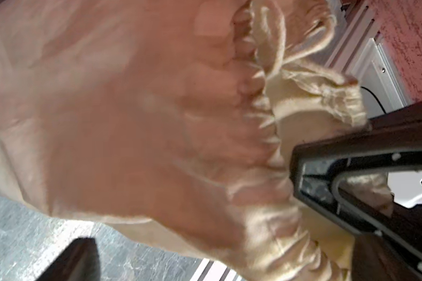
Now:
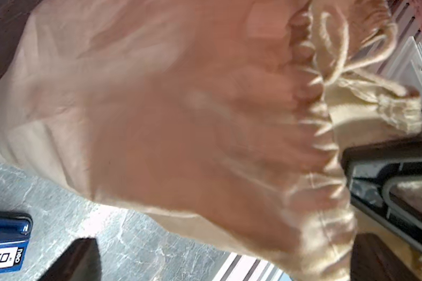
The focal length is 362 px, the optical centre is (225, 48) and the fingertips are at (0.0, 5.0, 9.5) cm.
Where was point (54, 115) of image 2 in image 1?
[8, 128]
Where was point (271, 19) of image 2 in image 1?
[217, 16]
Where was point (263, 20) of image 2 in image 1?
[210, 18]
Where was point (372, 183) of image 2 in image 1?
[322, 180]
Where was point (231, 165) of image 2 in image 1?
[180, 165]
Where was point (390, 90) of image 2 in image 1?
[330, 80]
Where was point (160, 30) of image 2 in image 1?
[111, 33]
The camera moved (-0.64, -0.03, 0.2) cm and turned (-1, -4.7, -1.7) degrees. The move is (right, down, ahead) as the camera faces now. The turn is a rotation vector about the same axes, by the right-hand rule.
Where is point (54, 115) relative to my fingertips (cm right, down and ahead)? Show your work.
In image 1: (8, 128)
Lens distortion: small
With the camera's turn undone = (8, 128) rotated by (1, 4.7, 1.7) degrees = (45, 112)
Parallax in x = 45 − 54 = -9 px, too small to triangulate
Depth ≈ 21.4 cm
Right of the camera ≈ -10.1 cm
Down from the camera ≈ 3.7 cm
From the fingertips = (right, down, depth) − fingertips = (-10.1, 3.7, 21.4) − (0.0, 5.0, 9.5) = (-10.1, -1.3, 11.9) cm
Between the fingers? no
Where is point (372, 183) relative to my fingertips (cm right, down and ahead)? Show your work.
In image 1: (322, 180)
Lens distortion: small
With the camera's turn undone = (322, 180) rotated by (1, 4.7, 1.7) degrees = (350, 179)
Parallax in x = 350 − 372 = -22 px
Pixels from centre = 350 − 225 = 125 px
Depth = (focal length × move right − pixels from centre × move ahead) / parallax = (362 × (-0.64) − 125 × 0.2) / (-22) = (-231.68 − 25) / (-22) = -256.68 / (-22) = 11.7 cm
Right of the camera ≈ 4.8 cm
Down from the camera ≈ 4.1 cm
From the fingertips = (right, down, depth) − fingertips = (4.8, 4.1, 11.7) − (0.0, 5.0, 9.5) = (4.8, -0.9, 2.2) cm
Between the fingers? no
